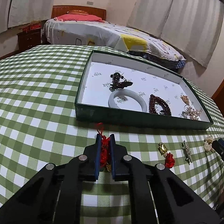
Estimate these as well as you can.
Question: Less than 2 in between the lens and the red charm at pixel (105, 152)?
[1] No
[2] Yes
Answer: 1

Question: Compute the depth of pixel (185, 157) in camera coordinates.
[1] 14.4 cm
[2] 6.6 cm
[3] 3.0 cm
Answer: 1

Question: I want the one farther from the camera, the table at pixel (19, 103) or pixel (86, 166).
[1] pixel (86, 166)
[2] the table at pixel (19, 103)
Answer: 2

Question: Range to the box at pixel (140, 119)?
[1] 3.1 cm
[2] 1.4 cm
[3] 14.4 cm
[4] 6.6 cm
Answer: 3

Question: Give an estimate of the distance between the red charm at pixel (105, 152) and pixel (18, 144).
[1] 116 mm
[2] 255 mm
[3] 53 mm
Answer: 1

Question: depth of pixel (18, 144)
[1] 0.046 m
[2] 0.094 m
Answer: 2

